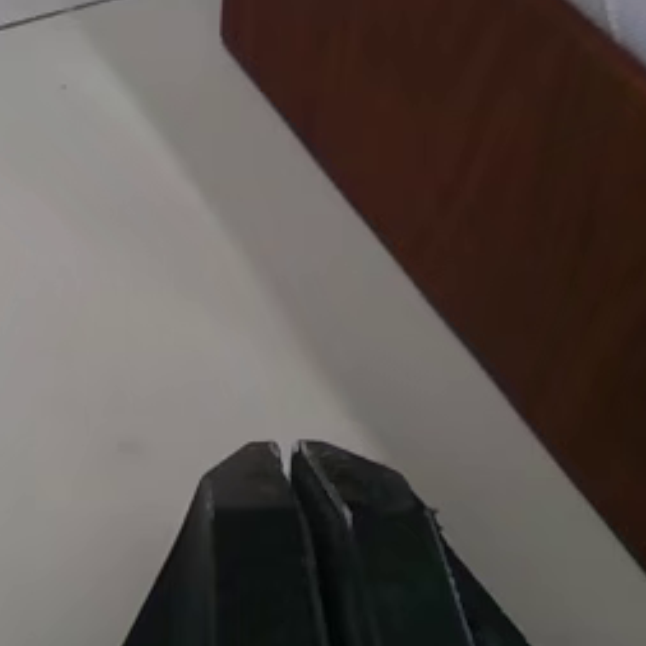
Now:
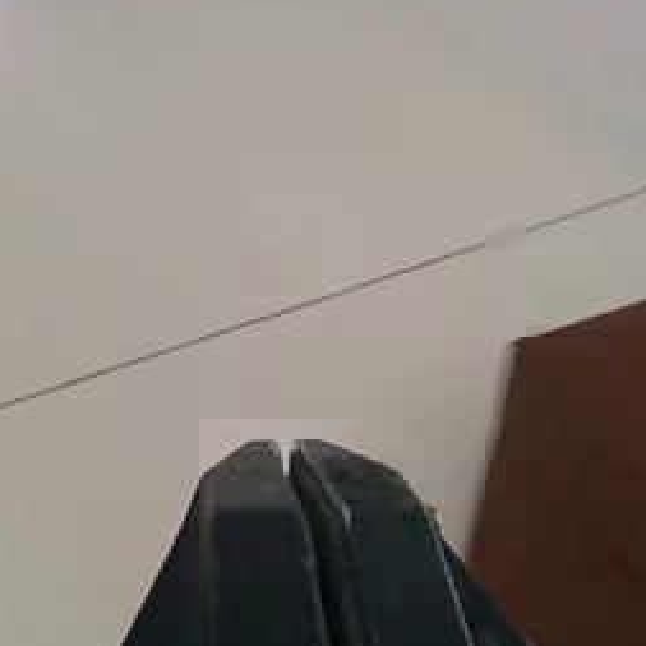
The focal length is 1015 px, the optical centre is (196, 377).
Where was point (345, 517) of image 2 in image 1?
on the gripper
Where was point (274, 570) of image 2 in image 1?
on the gripper
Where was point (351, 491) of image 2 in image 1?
on the gripper
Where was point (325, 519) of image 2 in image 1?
on the gripper
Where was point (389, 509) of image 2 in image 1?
on the gripper
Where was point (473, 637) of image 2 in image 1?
on the gripper
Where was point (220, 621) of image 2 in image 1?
on the gripper
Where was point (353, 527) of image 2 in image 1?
on the gripper
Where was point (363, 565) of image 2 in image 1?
on the gripper
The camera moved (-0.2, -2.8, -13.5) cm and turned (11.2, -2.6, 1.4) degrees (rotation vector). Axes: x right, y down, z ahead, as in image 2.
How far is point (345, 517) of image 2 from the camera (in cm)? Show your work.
Same point in image 1: it moves with the camera, so can't triangulate
Depth: about 7.7 cm
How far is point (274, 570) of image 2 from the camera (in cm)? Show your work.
Same point in image 1: it moves with the camera, so can't triangulate
Depth: about 7.0 cm
